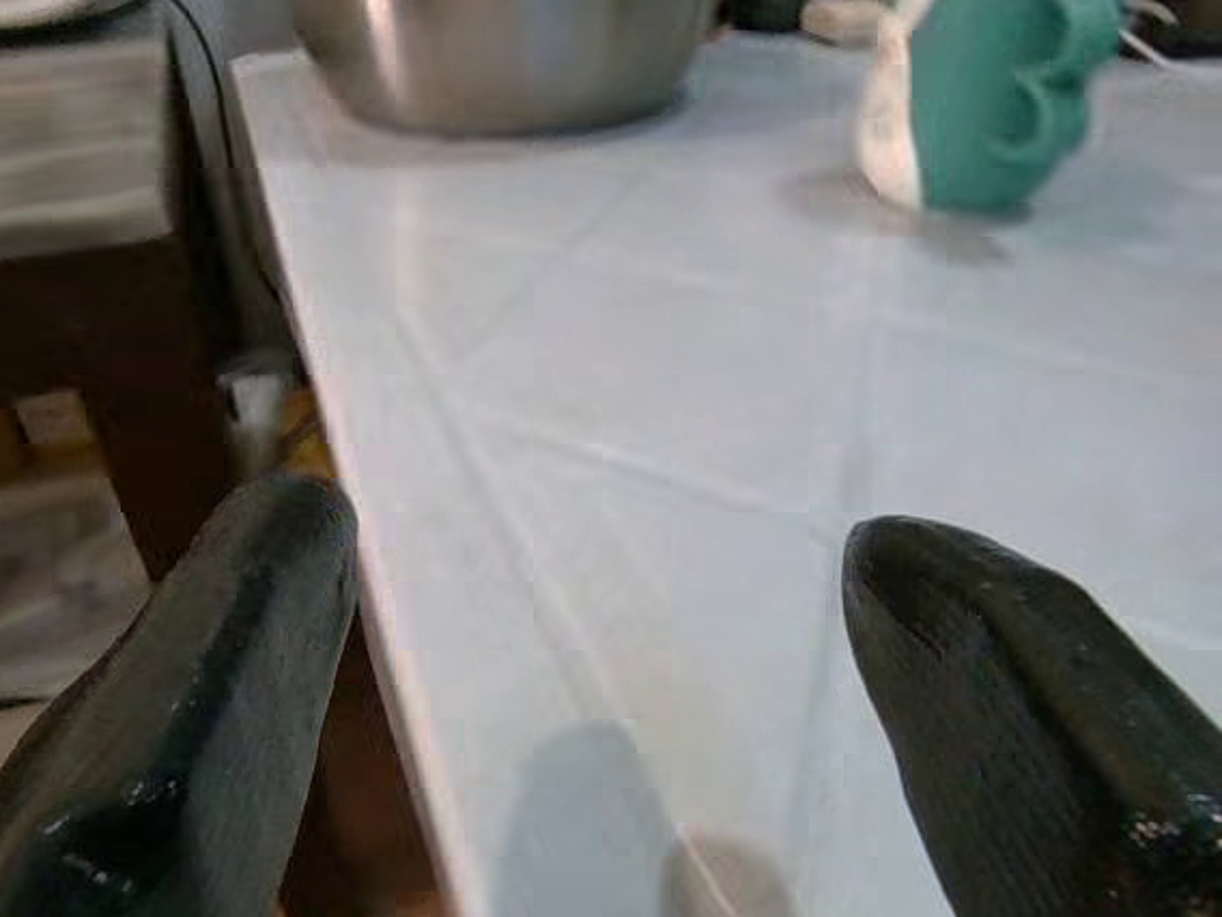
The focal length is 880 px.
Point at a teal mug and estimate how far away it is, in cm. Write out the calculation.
Location: (990, 46)
Edges: (879, 61), (1083, 95)
Apparent span = √((1083 - 879)² + (95 - 61)²) = 207 px
Actual span ≈ 7.2 cm
Distance from the camera = focal length · actual span / apparent span = 880 · 7.2 / 207 = 30.6 cm
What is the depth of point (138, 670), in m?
0.07
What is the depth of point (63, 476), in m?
0.92
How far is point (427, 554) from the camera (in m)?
0.18
